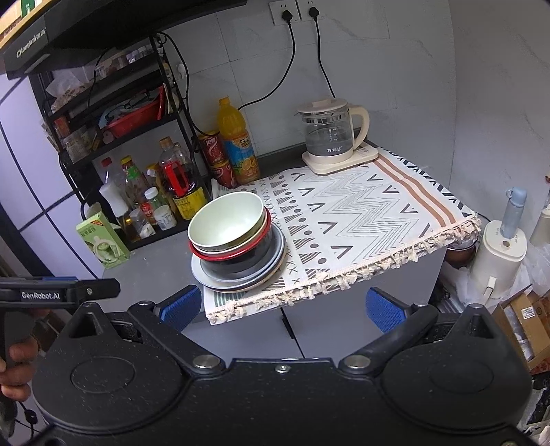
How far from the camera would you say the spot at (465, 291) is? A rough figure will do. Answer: I'd estimate 73 centimetres.
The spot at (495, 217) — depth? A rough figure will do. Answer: Its depth is about 89 centimetres.
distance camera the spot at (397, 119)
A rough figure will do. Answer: 88 centimetres, roughly.
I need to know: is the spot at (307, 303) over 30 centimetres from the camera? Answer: Yes.
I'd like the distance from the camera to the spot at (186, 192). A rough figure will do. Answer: 63 centimetres, roughly.
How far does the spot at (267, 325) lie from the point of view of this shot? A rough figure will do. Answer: Around 56 centimetres.
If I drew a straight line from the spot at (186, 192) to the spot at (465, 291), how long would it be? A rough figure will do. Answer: Roughly 97 centimetres.
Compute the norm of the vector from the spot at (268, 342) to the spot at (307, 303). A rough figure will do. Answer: 17 centimetres
